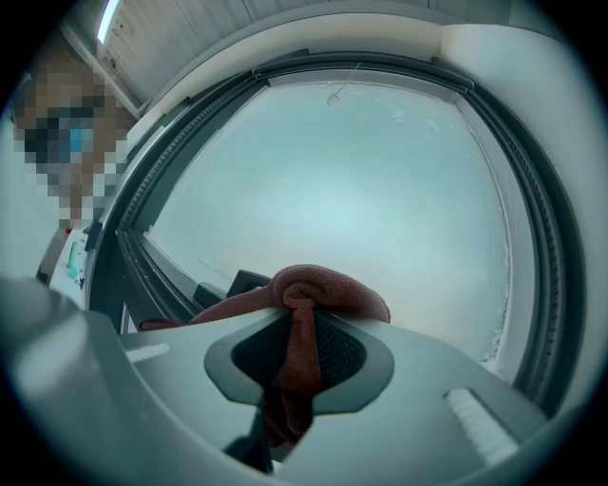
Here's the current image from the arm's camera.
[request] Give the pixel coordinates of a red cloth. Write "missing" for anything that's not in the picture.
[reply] (327, 284)
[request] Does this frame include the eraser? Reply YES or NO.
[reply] NO
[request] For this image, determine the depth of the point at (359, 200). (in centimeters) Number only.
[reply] 18.6
